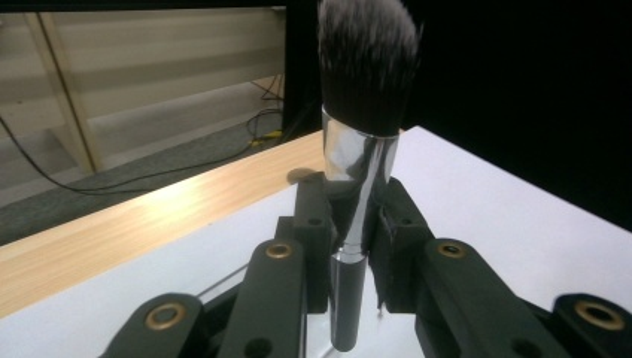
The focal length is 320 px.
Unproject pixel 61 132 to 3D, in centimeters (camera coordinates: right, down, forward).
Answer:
(-95.4, -17.6, 120.1)

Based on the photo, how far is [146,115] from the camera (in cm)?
149.8

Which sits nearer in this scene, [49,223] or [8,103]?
[8,103]

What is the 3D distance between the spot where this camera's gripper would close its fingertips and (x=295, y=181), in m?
0.323

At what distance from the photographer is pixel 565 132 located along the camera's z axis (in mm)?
784

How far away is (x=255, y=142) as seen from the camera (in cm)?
174.6

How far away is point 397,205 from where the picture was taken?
0.086 m

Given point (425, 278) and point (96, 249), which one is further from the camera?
point (96, 249)

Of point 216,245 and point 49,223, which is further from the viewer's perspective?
point 49,223

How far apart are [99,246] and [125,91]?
114.5 centimetres

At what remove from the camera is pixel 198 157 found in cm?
156.7

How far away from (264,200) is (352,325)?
260mm

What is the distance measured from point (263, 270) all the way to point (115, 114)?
5.276 ft

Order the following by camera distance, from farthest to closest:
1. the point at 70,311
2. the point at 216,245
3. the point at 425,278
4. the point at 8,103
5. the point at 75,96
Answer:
the point at 75,96 > the point at 8,103 > the point at 216,245 > the point at 70,311 > the point at 425,278

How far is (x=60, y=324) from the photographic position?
23.0 centimetres

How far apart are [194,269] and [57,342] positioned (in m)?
0.100

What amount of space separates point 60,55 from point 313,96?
2.977 feet

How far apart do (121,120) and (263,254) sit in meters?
1.593

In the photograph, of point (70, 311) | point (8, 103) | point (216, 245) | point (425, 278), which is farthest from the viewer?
point (8, 103)

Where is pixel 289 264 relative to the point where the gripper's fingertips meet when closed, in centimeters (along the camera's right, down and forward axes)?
(-1.5, 1.0, -4.7)

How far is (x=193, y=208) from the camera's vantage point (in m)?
0.370

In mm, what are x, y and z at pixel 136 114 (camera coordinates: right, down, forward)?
(-817, -294, 1458)

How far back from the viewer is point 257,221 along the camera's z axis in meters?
0.337

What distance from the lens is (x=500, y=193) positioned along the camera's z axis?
1.443 feet

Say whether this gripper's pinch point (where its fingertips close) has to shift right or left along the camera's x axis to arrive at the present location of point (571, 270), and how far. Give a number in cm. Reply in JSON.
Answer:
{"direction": "right", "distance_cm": 26.4}

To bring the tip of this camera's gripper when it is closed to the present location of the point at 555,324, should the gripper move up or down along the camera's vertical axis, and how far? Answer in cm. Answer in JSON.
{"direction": "down", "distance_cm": 1.9}

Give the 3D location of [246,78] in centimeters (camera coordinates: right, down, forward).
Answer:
(-35.3, -50.9, 163.1)
